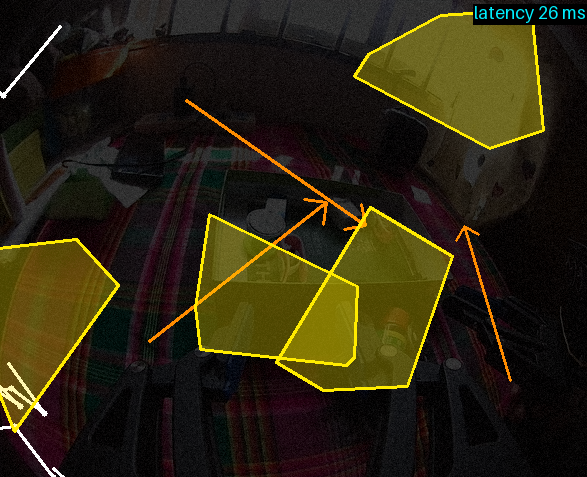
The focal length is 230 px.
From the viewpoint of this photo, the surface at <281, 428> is 118 mm away.
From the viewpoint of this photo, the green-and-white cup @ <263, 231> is 184 mm away.
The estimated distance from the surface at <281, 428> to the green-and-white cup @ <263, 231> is 152 mm.
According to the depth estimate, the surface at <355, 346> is 82 mm from the camera.
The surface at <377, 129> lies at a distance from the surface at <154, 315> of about 473 mm.
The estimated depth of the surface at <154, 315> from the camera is 149 mm.
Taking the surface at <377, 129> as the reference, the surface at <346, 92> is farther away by 78 mm.
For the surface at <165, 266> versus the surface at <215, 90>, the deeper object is the surface at <215, 90>.
